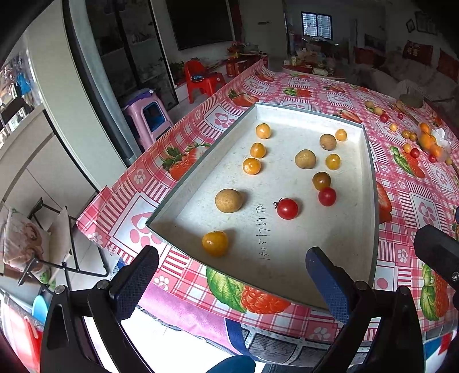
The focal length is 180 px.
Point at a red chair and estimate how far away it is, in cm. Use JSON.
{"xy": [201, 80], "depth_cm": 166.5}
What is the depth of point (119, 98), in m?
1.168
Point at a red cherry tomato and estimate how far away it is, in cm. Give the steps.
Pixel: (287, 209)
Endpoints: (277, 213), (297, 204)
Size in the image = sqrt((297 - 277)^2 + (213 - 204)^2) = 22 px
Actual size: about 2.2 cm
Depth = focal length * actual size / size in the image = 180 * 2.2 / 22 = 18.0 cm
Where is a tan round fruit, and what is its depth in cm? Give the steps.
Pixel: (229, 200)
Endpoints: (214, 200), (243, 200)
Size in the image = 243 - 214 = 29 px
Actual size: about 2.9 cm
Depth = focal length * actual size / size in the image = 180 * 2.9 / 29 = 18.0 cm
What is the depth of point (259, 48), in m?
3.137
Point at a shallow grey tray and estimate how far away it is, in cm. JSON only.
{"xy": [372, 178], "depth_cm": 15.9}
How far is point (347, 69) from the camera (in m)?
2.509
